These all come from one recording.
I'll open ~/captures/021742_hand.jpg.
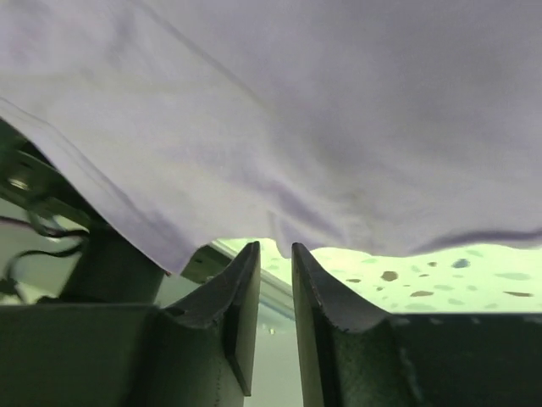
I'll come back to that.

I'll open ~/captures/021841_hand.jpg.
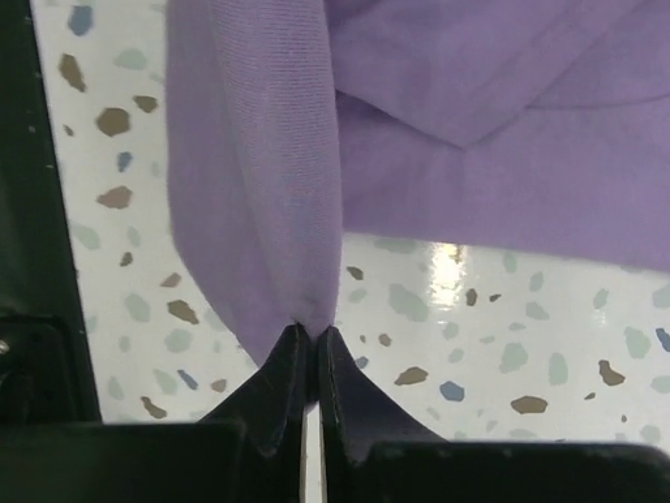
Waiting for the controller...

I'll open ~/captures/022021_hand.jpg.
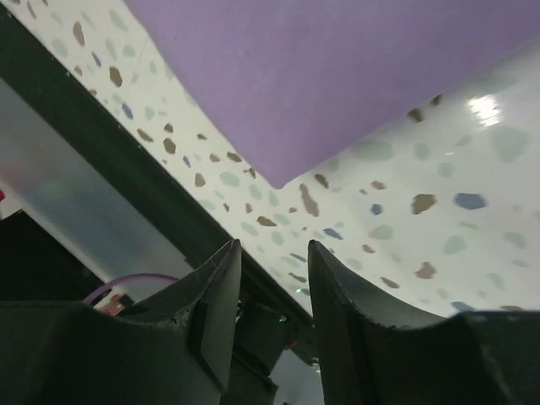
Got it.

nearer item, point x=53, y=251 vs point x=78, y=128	point x=78, y=128
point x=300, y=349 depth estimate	16 inches
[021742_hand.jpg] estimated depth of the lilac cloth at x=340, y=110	6 inches
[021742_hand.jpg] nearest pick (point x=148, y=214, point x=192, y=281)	point x=148, y=214
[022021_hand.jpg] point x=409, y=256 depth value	9 inches
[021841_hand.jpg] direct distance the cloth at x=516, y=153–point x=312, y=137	7 inches
